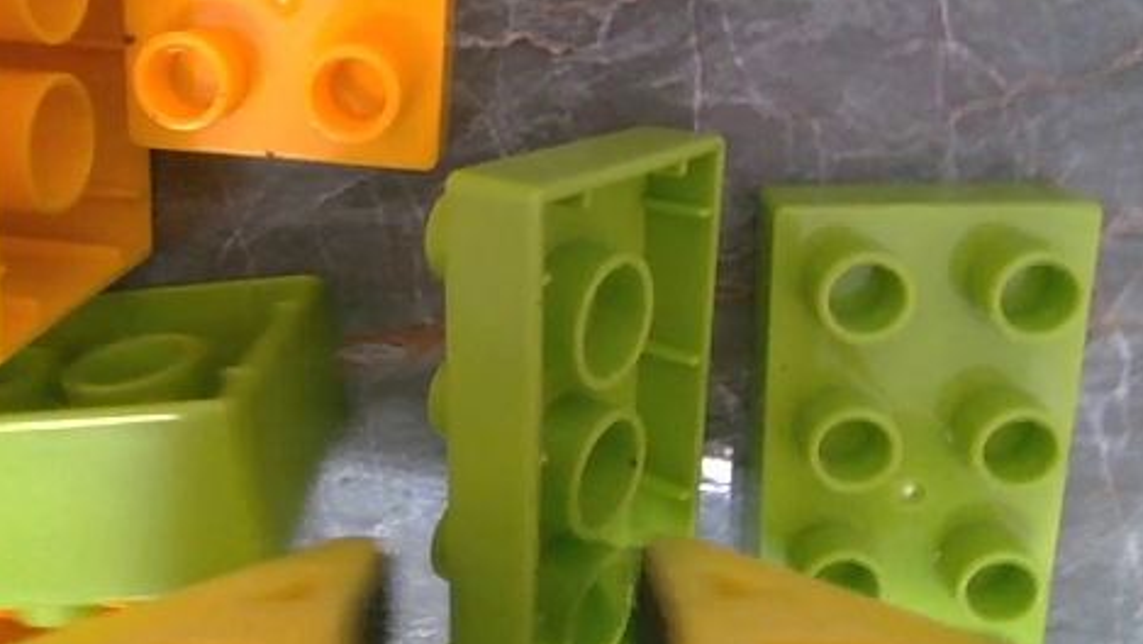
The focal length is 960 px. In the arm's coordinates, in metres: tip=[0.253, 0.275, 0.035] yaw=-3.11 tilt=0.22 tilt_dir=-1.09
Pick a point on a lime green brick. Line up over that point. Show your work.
Lime green brick: pixel (573, 401)
Where the gripper would land: (513, 577)
Gap right in the image: about 0.006 m
Gap up in the image: about 0.021 m
Image right, in the arm's axes = (cos(yaw), sin(yaw)) = (cos(-3.11), sin(-3.11)) = (-1.000, -0.032)
Image up, in the arm's axes = (-sin(yaw), cos(yaw)) = (0.032, -1.000)
Move = gap right * image right + gap up * image up = 0.006 * (-1.000, -0.032) + 0.021 * (0.032, -1.000) = (-0.005, -0.021) m
New position = tip + move = (0.253, 0.275) + (-0.005, -0.021) = (0.248, 0.254) m
Distance to move = sqrt((-0.005)^2 + (-0.021)^2) = 0.022 m
Lined up to begin with (within 0.02 m)? 0.022 >= 0.02, so no
